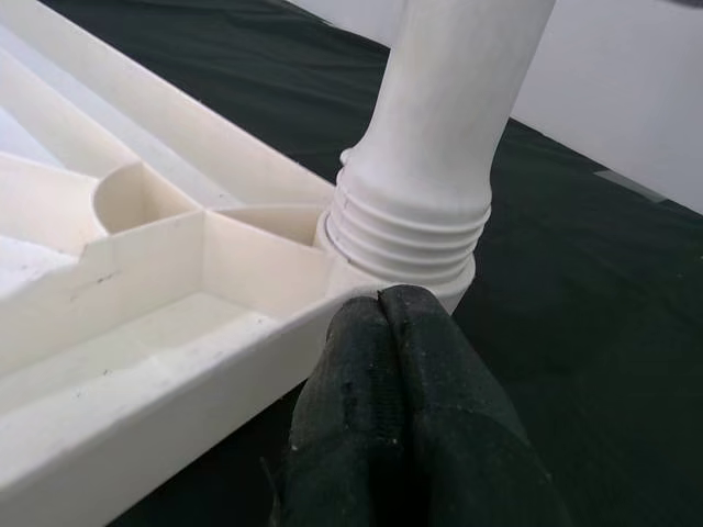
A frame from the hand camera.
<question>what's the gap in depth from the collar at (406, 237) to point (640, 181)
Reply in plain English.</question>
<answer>About 32.2cm.</answer>
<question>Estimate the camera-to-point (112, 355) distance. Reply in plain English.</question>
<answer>15.8cm from the camera.</answer>
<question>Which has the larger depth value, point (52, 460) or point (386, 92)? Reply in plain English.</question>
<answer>point (386, 92)</answer>
